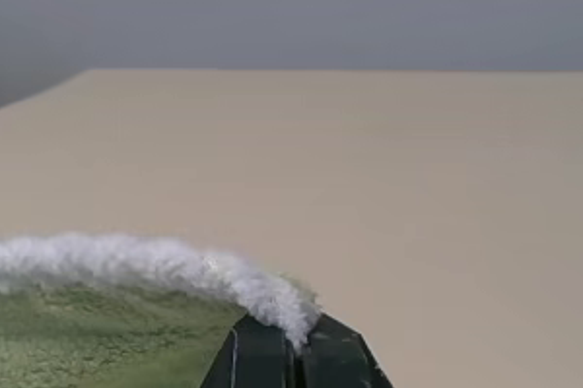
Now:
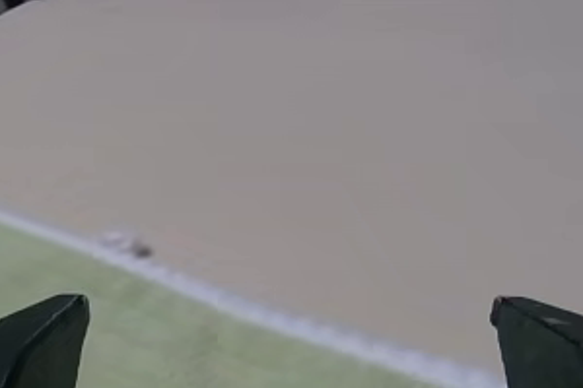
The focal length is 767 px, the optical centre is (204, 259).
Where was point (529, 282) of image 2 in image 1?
out of view
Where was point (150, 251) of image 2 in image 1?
out of view
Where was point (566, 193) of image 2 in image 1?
out of view
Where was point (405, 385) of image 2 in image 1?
out of view
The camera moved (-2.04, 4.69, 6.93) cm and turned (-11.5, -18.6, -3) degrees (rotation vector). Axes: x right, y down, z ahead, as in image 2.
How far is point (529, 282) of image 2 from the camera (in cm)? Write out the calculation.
In image 1: out of view, so can't triangulate
Depth ≈ 27.9 cm
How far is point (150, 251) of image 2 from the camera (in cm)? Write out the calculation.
In image 1: out of view, so can't triangulate
Depth ≈ 35.2 cm
